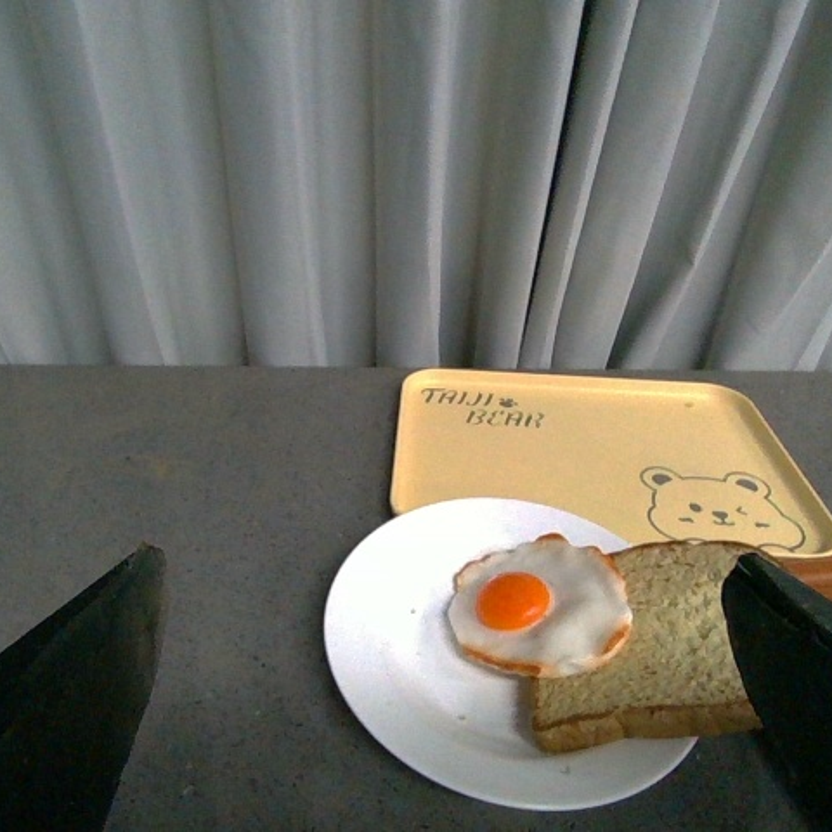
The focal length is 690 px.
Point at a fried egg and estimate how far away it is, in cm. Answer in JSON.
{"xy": [539, 607], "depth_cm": 36.9}
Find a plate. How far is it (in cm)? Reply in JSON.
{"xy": [446, 715], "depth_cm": 35.1}
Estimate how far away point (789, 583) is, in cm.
8.9
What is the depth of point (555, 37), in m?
0.504
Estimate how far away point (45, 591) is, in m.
0.429
